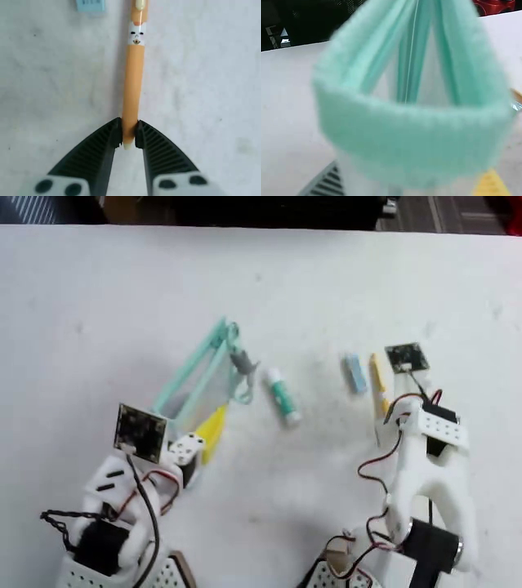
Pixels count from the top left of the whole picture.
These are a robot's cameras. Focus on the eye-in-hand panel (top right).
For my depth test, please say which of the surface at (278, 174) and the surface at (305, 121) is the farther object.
Farther: the surface at (305, 121)
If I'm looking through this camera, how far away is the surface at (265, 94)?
About 34.4 centimetres.
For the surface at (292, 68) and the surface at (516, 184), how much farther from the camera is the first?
That's about 15.4 centimetres.
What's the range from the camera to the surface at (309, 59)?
Somewhere near 41.1 centimetres.
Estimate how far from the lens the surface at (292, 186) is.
24.0 centimetres.
